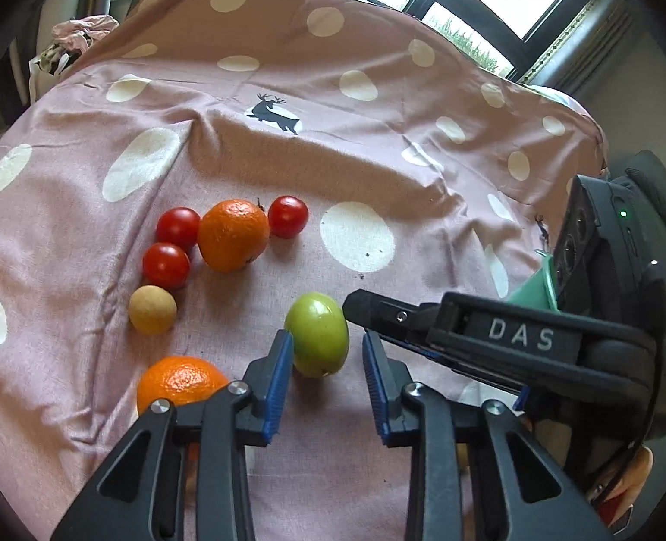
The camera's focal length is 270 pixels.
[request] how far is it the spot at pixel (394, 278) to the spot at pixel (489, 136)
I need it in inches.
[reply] Around 18.6 inches.
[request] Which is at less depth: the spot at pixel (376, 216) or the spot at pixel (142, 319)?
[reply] The spot at pixel (142, 319).
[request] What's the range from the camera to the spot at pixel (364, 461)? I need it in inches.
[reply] Around 4.8 inches.
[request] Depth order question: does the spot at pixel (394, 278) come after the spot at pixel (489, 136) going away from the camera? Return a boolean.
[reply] False
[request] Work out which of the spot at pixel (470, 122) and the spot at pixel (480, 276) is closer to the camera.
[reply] The spot at pixel (480, 276).
